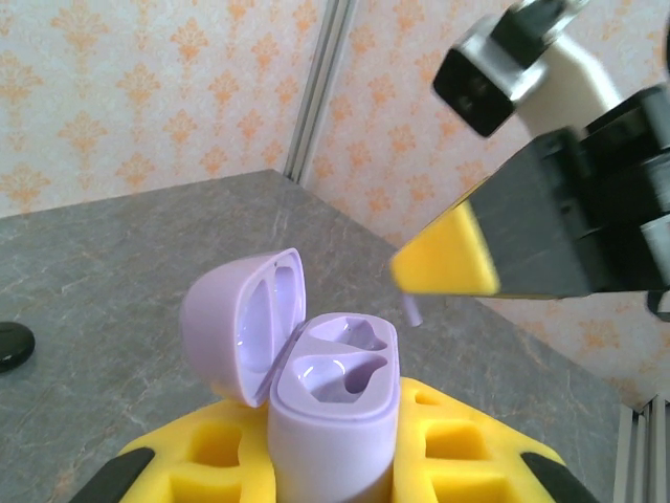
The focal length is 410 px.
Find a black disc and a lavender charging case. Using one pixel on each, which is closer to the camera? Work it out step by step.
Black disc: pixel (17, 340), depth ≈ 34.8 cm
Lavender charging case: pixel (327, 371), depth ≈ 7.3 cm
Compare the depths: 7.3 < 34.8
Answer: lavender charging case
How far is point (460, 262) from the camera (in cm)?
15.1
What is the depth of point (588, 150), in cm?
15.9
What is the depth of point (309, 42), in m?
0.735
